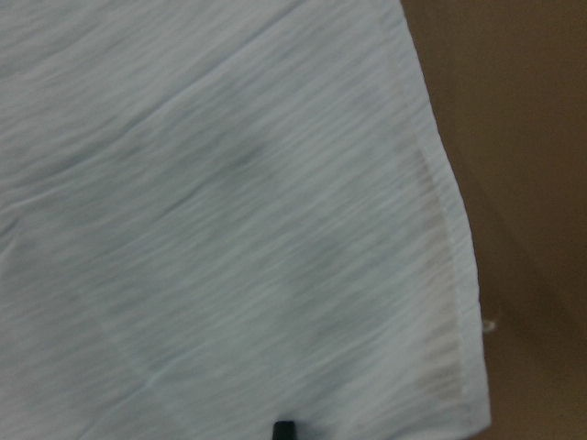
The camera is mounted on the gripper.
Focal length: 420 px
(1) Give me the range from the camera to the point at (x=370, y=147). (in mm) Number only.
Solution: 154
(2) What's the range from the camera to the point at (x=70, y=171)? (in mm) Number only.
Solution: 157
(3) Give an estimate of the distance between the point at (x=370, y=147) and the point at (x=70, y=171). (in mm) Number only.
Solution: 111
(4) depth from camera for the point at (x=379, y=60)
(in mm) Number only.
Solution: 156
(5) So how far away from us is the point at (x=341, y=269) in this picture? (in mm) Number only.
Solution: 152
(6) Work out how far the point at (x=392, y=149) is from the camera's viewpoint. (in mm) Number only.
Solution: 154
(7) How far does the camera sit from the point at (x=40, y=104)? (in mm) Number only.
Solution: 159
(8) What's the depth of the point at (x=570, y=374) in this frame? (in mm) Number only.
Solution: 149
